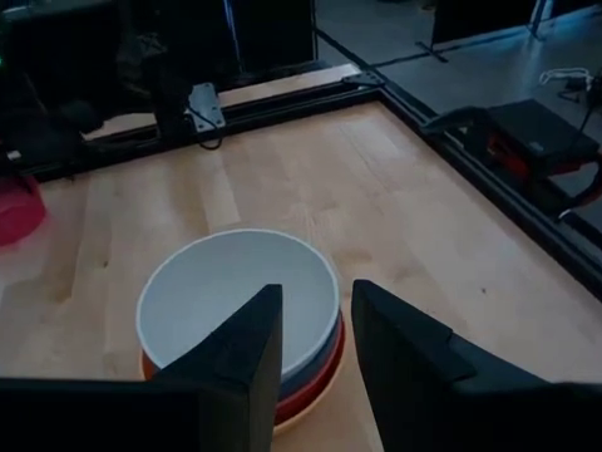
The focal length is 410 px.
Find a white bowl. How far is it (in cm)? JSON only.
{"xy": [217, 271], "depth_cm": 34.9}
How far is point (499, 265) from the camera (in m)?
0.43
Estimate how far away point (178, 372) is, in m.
0.06
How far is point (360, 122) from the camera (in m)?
0.69
